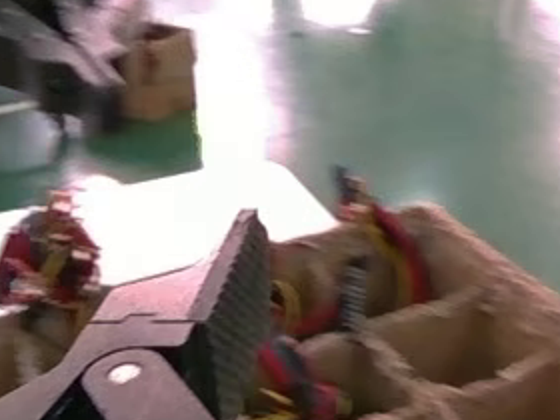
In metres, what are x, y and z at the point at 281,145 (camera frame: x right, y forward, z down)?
(0.015, 3.264, -0.239)

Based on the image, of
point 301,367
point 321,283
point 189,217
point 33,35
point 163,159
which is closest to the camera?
point 33,35

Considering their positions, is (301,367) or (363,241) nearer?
(301,367)

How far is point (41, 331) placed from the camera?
1.811ft

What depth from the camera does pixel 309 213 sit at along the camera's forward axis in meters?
1.176

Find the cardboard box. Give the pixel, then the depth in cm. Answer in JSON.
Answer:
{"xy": [499, 413], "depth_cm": 49.2}

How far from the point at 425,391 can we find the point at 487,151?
2.757m

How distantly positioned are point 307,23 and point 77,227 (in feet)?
13.355

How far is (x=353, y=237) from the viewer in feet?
2.029

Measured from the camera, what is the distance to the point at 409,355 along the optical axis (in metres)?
0.556

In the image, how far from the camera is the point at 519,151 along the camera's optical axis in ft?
10.263

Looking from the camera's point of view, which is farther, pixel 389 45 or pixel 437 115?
pixel 389 45

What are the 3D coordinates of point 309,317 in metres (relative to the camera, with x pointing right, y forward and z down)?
(0.021, 0.575, 0.069)

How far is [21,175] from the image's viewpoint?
314.6cm

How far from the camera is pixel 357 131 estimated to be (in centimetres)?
332.8

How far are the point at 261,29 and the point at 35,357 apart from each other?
4.009 m

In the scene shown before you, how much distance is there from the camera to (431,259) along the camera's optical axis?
2.075 feet

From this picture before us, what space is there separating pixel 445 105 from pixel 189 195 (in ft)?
8.046
